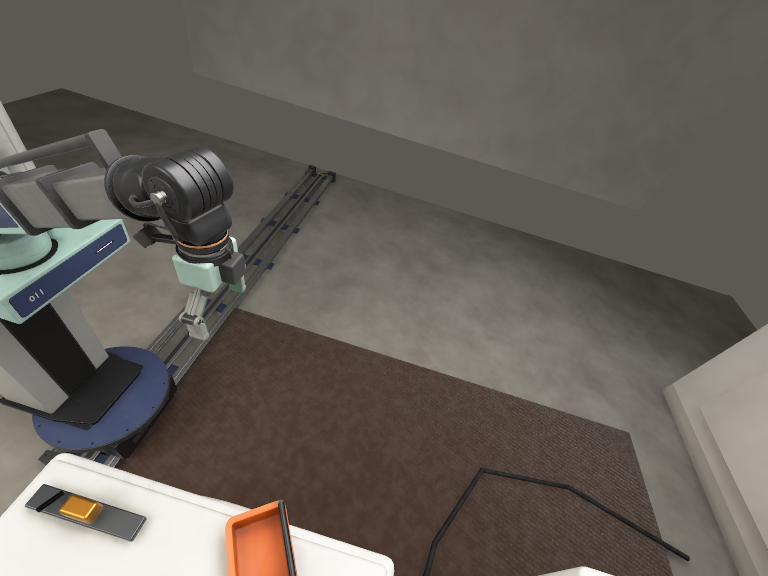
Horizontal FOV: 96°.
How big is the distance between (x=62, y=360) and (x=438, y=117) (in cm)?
418.2

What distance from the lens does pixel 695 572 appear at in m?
1.583

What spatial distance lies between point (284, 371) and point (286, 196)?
65.24 inches

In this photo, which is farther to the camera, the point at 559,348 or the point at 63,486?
the point at 559,348

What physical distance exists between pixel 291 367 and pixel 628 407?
208.3cm

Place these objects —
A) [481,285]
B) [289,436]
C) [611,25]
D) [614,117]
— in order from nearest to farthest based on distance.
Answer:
[289,436] < [481,285] < [611,25] < [614,117]

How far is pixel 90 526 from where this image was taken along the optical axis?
60.5 centimetres

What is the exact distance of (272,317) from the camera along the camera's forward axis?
6.804 ft

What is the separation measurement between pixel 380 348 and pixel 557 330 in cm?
136.5

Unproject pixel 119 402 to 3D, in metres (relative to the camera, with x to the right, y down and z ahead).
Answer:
(-1.036, 0.448, 1.350)

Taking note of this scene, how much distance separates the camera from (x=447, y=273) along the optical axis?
271.4 cm

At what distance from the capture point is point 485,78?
150.51 inches

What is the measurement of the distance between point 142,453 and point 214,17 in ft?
15.455

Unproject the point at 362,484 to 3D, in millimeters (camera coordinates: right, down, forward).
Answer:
(-95, 873, 1531)

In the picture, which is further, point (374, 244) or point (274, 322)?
point (374, 244)

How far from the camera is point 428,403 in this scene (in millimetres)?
1874

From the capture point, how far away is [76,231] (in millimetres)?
928

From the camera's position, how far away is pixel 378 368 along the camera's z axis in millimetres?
1961

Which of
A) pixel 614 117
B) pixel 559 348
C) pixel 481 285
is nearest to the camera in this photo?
pixel 559 348

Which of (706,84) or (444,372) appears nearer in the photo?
(444,372)

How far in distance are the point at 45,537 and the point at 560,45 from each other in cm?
473.5

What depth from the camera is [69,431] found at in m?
1.248

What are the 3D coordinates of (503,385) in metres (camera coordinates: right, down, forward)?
(0.722, 0.589, 2.083)
